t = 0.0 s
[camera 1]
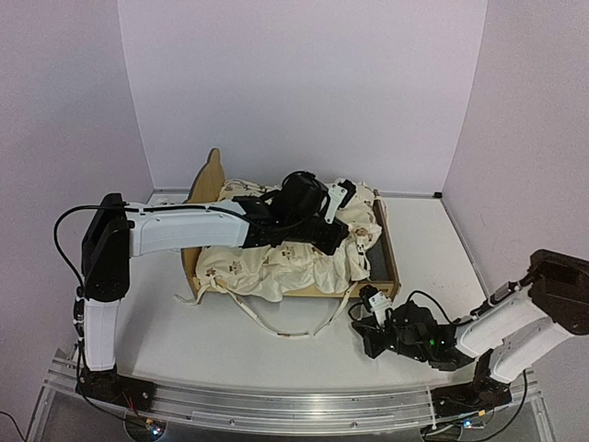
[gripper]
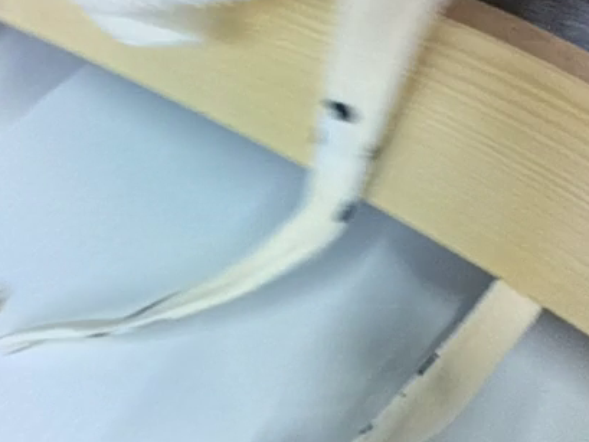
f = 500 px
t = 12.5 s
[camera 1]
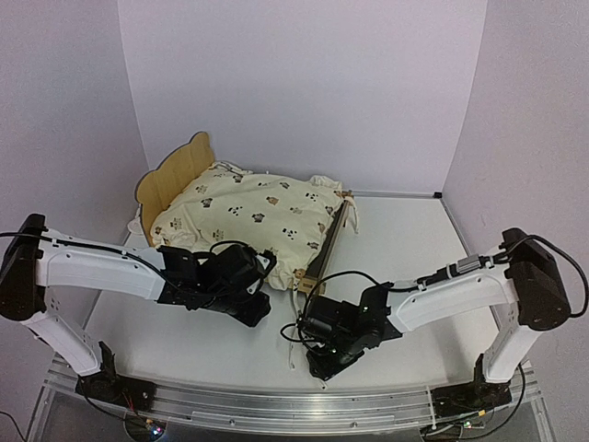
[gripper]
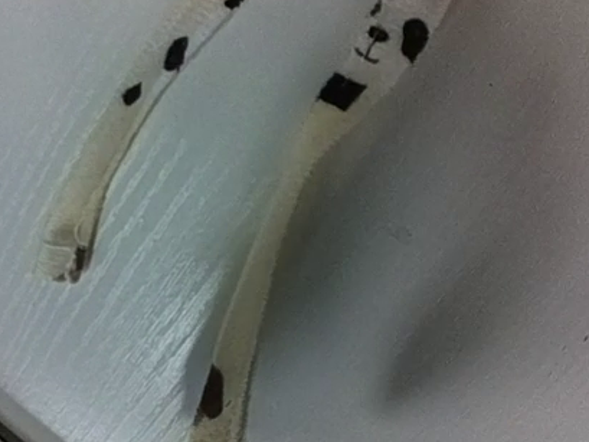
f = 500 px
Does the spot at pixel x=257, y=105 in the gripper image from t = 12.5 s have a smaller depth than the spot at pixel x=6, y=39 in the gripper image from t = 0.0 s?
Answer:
Yes
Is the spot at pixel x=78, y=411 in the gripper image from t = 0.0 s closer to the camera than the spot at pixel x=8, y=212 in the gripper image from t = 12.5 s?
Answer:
No
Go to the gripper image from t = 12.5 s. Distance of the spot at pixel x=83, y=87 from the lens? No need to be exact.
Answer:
9 cm
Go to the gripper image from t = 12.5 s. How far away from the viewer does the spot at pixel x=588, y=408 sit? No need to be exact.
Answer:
10 cm
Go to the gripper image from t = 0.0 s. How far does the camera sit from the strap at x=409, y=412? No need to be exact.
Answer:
10 cm
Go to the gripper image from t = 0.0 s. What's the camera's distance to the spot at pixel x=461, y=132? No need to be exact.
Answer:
8 cm
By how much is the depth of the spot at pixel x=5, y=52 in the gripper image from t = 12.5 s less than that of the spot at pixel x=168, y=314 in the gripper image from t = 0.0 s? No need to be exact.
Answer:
5 cm
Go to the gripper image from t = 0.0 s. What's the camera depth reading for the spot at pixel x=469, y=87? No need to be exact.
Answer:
7 cm
